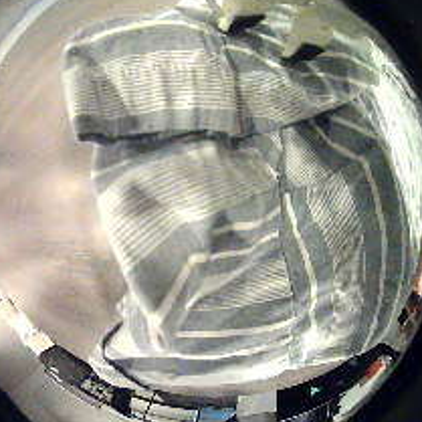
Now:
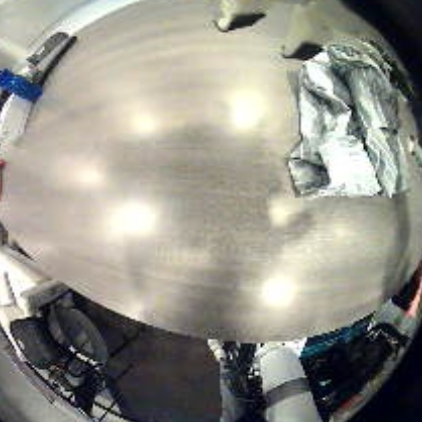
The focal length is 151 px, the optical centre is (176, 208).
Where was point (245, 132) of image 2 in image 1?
[109, 245]
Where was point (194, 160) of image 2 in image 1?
[74, 281]
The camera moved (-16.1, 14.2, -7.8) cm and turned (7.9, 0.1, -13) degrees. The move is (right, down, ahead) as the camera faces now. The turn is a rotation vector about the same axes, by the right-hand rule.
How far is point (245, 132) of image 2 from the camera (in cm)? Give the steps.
In image 1: (109, 245)
Lens distortion: too large to triangulate
Estimated depth: about 19.0 cm
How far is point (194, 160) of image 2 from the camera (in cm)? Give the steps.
In image 1: (74, 281)
Lens distortion: too large to triangulate
Estimated depth: about 20.8 cm
